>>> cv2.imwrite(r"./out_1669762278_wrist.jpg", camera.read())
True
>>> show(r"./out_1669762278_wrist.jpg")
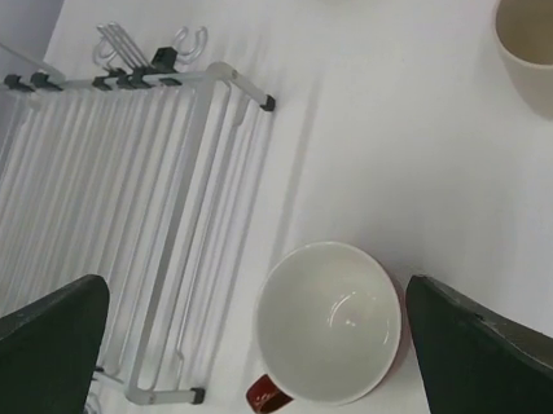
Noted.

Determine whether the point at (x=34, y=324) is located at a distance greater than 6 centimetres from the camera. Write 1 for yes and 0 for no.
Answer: 1
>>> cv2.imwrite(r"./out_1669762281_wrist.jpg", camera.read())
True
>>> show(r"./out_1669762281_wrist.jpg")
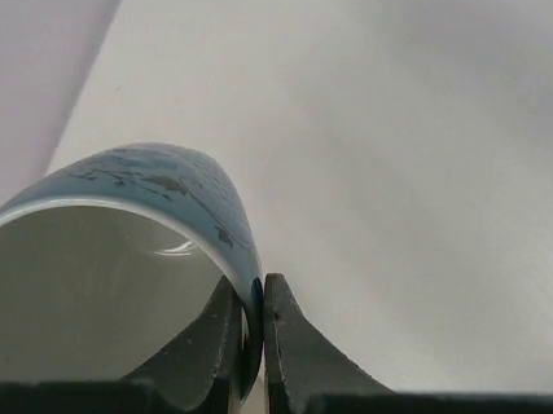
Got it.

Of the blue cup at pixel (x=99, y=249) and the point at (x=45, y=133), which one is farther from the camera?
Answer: The point at (x=45, y=133)
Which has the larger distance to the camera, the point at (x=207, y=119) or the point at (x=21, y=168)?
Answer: The point at (x=21, y=168)
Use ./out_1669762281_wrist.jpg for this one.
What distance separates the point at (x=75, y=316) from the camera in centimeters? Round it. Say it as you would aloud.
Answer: Sixteen centimetres
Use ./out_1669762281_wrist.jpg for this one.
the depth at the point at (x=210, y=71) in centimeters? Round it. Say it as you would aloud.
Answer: Thirty-eight centimetres
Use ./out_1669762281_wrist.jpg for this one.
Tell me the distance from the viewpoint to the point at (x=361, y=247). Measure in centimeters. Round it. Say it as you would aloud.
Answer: Thirty-two centimetres
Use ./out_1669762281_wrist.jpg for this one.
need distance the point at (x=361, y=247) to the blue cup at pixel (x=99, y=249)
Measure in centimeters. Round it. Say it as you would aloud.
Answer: Eighteen centimetres
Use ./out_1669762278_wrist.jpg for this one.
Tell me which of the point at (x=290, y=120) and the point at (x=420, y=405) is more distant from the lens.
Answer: The point at (x=290, y=120)
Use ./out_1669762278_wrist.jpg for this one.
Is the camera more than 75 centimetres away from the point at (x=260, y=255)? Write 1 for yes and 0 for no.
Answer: 0
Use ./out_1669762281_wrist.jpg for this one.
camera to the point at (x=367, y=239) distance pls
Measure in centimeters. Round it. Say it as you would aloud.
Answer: Thirty-one centimetres
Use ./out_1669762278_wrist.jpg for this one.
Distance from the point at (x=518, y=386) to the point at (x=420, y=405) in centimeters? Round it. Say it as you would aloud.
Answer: Thirty-two centimetres
